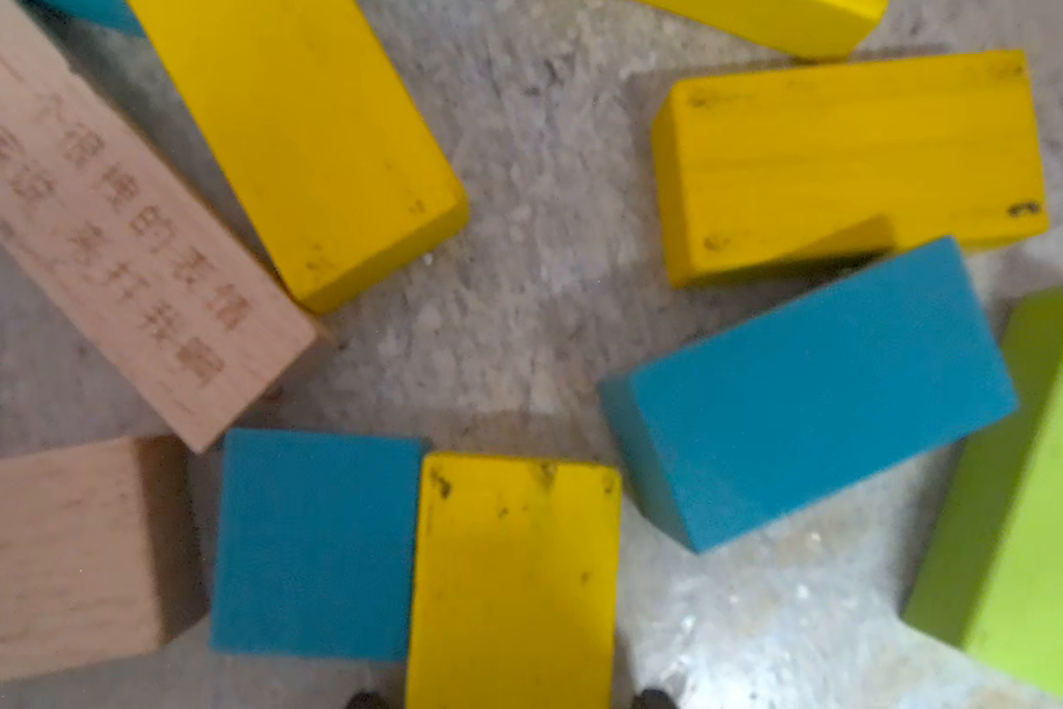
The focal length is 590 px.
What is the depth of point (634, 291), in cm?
10.3
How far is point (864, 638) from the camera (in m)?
0.104
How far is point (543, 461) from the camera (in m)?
0.088
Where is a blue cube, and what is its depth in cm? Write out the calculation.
Position in the image: (313, 543)
Opposite edges: (216, 537), (413, 552)
Span in pixels = sqrt((413 - 216)^2 + (552 - 537)^2) = 198 px
True span ≈ 2.8 cm
Depth = focal length * true span / span in pixels = 590 * 2.8 / 198 = 8.3 cm
